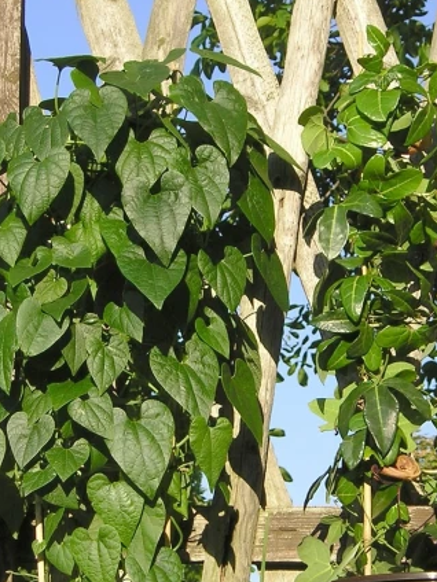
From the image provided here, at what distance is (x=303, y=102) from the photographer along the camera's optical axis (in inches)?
120

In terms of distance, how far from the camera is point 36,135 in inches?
99.4

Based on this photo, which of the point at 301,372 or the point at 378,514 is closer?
the point at 378,514

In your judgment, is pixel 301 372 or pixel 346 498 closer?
pixel 346 498

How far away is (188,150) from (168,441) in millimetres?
583

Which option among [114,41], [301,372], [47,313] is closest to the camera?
[47,313]

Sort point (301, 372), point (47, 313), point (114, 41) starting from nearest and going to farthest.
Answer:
point (47, 313) → point (114, 41) → point (301, 372)

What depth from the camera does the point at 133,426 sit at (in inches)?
98.8

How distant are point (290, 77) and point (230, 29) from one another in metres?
0.21

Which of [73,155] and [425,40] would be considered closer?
[73,155]

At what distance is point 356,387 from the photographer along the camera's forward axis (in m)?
2.68

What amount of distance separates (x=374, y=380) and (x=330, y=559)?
0.39 meters

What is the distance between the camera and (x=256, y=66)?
10.3 feet

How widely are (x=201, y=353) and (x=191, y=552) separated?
0.51 metres

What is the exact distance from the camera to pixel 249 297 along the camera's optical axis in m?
2.97

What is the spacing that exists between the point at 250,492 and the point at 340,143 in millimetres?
797

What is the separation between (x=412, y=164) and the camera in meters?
2.93

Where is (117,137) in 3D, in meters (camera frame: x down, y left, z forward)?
(-0.30, 0.20, 2.63)

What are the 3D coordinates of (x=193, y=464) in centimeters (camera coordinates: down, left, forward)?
(36, 5, 270)

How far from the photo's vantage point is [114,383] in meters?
2.63

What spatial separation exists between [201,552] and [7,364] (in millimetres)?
686

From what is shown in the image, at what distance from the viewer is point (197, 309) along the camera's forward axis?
2.69 m

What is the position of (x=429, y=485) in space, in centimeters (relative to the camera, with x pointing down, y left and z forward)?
(41, -44, 274)
